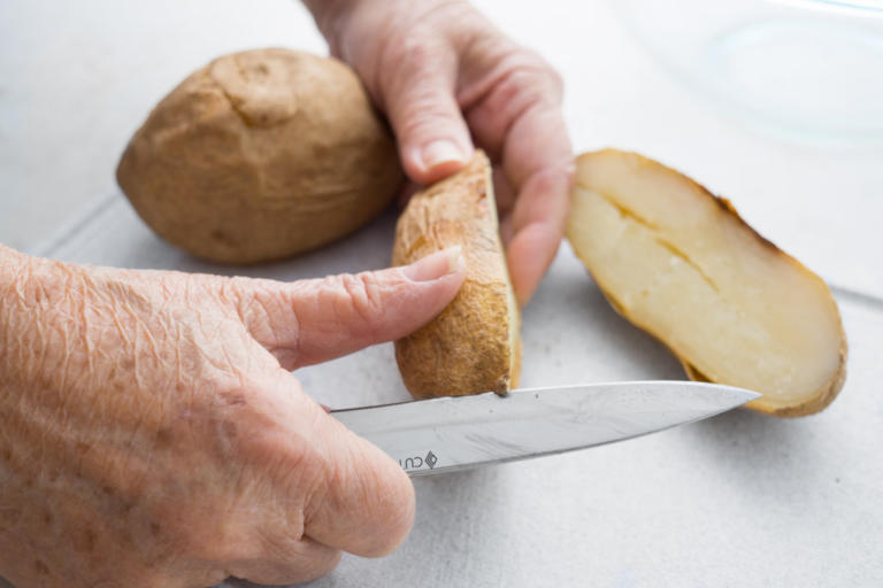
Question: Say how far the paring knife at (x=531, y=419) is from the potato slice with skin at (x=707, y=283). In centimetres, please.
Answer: 8.9 cm

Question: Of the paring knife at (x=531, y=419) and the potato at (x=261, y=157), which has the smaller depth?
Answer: the paring knife

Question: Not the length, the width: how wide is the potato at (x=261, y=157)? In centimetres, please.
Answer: 7.4 cm

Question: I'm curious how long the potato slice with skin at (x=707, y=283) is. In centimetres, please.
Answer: 11.2 cm

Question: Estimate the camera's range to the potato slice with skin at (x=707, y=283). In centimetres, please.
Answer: 35.8 cm

